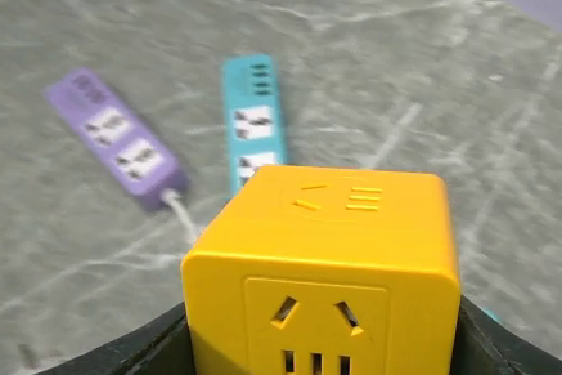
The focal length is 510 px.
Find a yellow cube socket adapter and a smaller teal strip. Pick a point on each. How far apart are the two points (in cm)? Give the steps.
Yellow cube socket adapter: at (320, 309), depth ~ 10.6 cm
Smaller teal strip: at (255, 124), depth ~ 45.6 cm
Offset across the image ~ 13.8 cm
Depth offset = 45.6 - 10.6 = 35.0 cm
Distance = sqrt(offset across the image**2 + depth offset**2) = sqrt(13.8**2 + 35.0**2) = 37.6 cm
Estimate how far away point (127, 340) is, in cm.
10.3
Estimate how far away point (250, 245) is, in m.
0.11
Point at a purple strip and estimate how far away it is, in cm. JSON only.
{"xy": [120, 148], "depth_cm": 44.9}
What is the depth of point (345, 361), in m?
0.11
